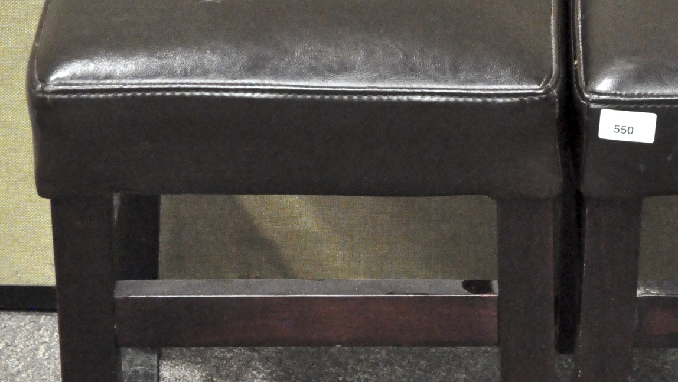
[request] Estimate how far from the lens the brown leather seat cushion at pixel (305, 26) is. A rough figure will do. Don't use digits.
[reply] One hundred seventy centimetres
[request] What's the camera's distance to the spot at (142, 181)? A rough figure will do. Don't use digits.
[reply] One hundred seventy-one centimetres
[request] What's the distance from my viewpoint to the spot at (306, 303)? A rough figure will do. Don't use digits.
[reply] One hundred eighty centimetres
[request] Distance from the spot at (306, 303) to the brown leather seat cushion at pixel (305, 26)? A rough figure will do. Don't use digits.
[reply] Twenty-four centimetres
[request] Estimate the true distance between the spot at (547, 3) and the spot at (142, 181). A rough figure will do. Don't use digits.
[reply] Thirty-five centimetres
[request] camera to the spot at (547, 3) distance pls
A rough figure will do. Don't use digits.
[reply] One hundred seventy-five centimetres
